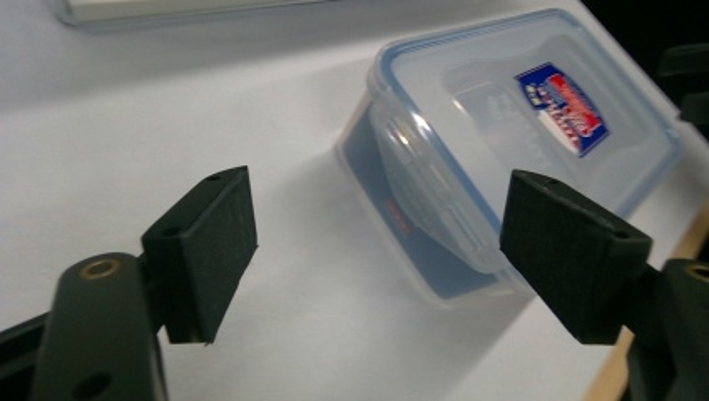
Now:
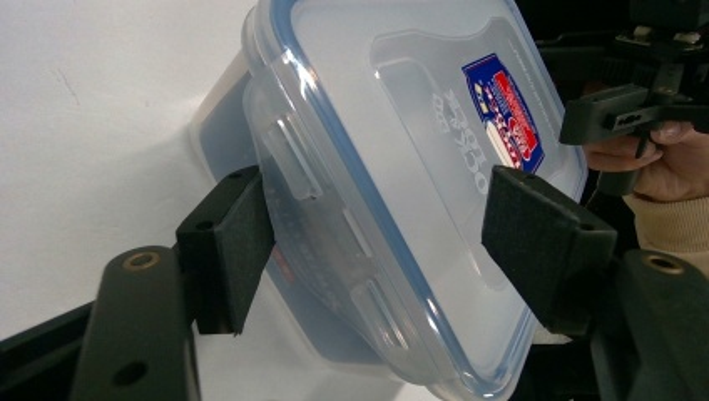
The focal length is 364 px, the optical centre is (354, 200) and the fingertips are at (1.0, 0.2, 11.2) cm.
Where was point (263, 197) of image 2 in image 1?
[384, 175]
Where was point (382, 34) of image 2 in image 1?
[449, 66]
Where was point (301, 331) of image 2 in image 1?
[417, 275]
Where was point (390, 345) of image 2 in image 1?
[471, 249]
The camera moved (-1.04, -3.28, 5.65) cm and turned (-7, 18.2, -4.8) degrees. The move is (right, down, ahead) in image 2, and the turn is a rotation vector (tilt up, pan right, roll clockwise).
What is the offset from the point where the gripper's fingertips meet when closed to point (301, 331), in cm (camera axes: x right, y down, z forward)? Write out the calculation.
In image 1: (417, 275)
Lens distortion: small
Without the rotation = (417, 275) rotated by (7, -18.2, 4.8) degrees = (296, 229)
Parallax in y = 229 - 331 = -102 px
Pixels from centre = 229 - 200 = 29 px
Depth = (focal length * move down - pixels from centre * move ahead) / parallax = (364 * (-3.28) - 29 * 5.65) / (-102) = (-1193.92 - 163.85) / (-102) = -1357.77 / (-102) = 13.3 cm
Right of the camera = (x - centre x) * depth / focal length = (301 - 354) * 13.3 / 364 = -1.9 cm
Down from the camera = (y - centre y) * depth / focal length = (331 - 200) * 13.3 / 364 = 4.8 cm
Offset = (right, down, depth) - fingertips = (-1.9, 4.8, 13.3) - (1.0, 0.2, 11.2) = (-2.9, 4.6, 2.1) cm
Would closing now pinch that exact spot? no
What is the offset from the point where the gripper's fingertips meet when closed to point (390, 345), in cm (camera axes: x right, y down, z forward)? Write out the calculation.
In image 1: (471, 249)
Lens distortion: small
Without the rotation = (471, 249) rotated by (7, -18.2, 4.8) degrees = (349, 207)
Parallax in y = 207 - 345 = -138 px
Pixels from centre = 207 - 200 = 7 px
Depth = (focal length * move down - pixels from centre * move ahead) / parallax = (364 * (-3.28) - 7 * 5.65) / (-138) = (-1193.92 - 39.55) / (-138) = -1233.47 / (-138) = 8.9 cm
Right of the camera = (x - centre x) * depth / focal length = (390 - 354) * 8.9 / 364 = 0.9 cm
Down from the camera = (y - centre y) * depth / focal length = (345 - 200) * 8.9 / 364 = 3.5 cm
Offset = (right, down, depth) - fingertips = (0.9, 3.5, 8.9) - (1.0, 0.2, 11.2) = (-0.1, 3.3, -2.3) cm
Would closing now pinch that exact spot? no
